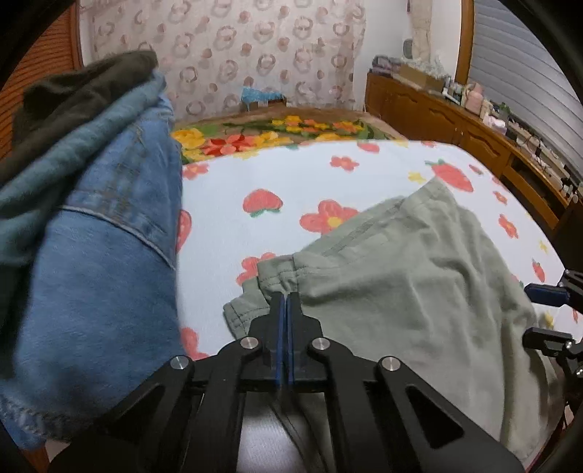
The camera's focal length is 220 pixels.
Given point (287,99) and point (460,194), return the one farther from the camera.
point (287,99)

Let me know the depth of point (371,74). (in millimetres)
1521 mm

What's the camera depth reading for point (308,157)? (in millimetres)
251 mm

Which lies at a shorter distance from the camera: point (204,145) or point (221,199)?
point (221,199)

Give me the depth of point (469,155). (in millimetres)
322 mm

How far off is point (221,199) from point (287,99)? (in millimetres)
1894 mm

